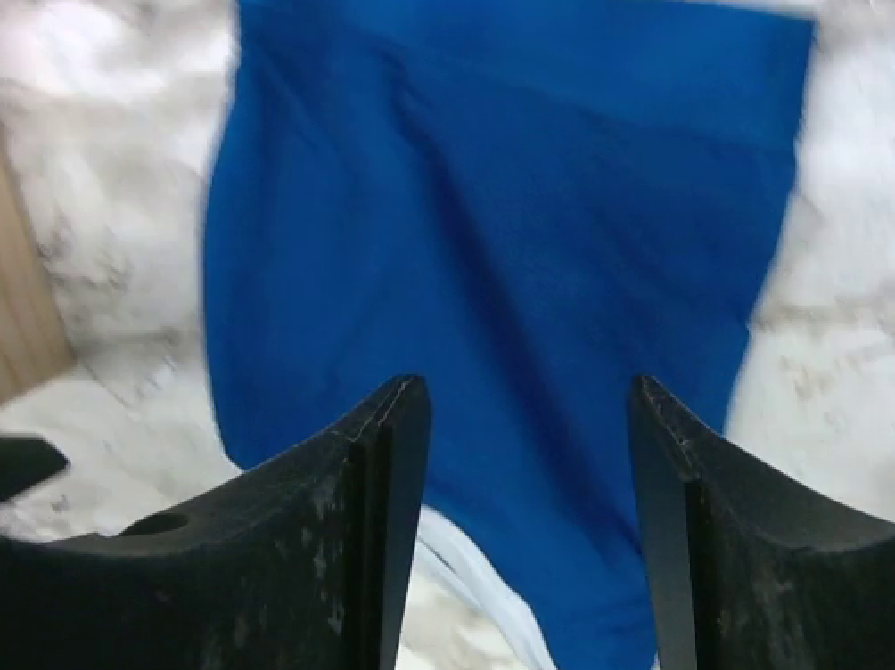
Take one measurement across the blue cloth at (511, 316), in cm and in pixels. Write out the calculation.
True size ≈ 16.9 cm
Endpoints: (205, 239), (735, 374)
Size in the image = √((735 - 205)² + (374 - 239)²) = 547 px
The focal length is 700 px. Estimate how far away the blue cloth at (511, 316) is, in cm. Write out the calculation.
Depth = focal length × true size / size in the image = 700 × 16.9 / 547 = 21.6 cm
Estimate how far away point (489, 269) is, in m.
0.209
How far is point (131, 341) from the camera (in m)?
0.274
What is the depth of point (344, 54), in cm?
19.6
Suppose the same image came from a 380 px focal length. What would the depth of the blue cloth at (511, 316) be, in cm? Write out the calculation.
Depth = focal length × true size / size in the image = 380 × 16.9 / 547 = 11.7 cm
